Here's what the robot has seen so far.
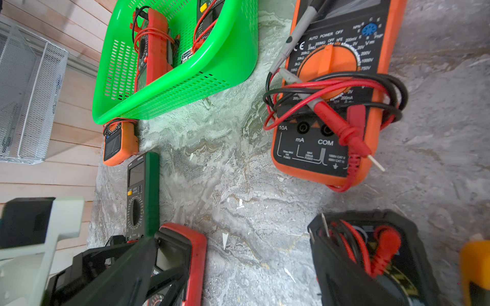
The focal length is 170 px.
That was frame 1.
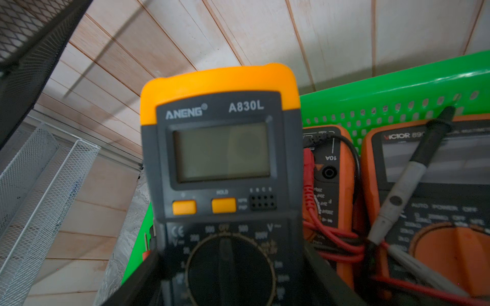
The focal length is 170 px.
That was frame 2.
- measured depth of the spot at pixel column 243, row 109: 2.5 in
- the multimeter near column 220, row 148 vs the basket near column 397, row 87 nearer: The multimeter
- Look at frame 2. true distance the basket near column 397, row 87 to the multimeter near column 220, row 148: 5.7 in
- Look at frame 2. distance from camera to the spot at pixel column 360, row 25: 7.5 in
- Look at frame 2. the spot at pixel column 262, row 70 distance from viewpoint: 2.5 in
